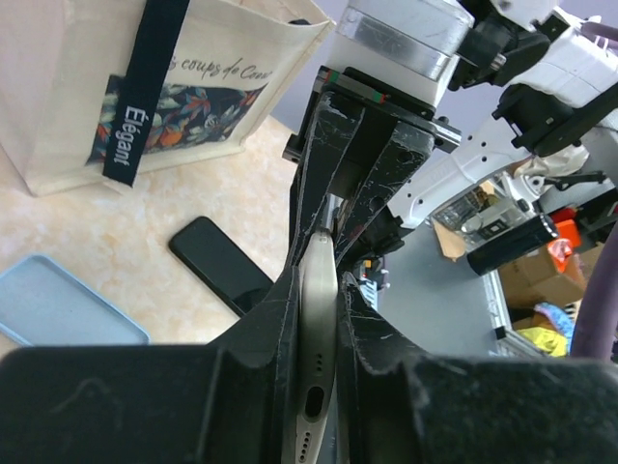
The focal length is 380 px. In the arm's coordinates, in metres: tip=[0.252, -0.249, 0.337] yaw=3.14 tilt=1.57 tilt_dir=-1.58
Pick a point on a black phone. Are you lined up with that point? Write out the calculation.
Black phone: pixel (200, 246)
Spot straight below the gripper: (122, 430)
Error right in the picture ≈ 0.027 m
Error up in the picture ≈ 0.225 m
Picture right, in the arm's axes = (cos(yaw), sin(yaw)) = (cos(3.14), sin(3.14)) = (-1.000, 0.002)
Picture up, in the arm's axes = (-sin(yaw), cos(yaw)) = (-0.002, -1.000)
Move = error right · picture right + error up · picture up = 0.027 · (-1.000, 0.002) + 0.225 · (-0.002, -1.000) = (-0.027, -0.225) m
Target = tip + move = (0.252, -0.249) + (-0.027, -0.225) = (0.225, -0.474) m
Length of the move = √((-0.027)² + (-0.225)²) = 0.227 m
Lined up (within 0.02 m)? 0.227 ≥ 0.02, so no
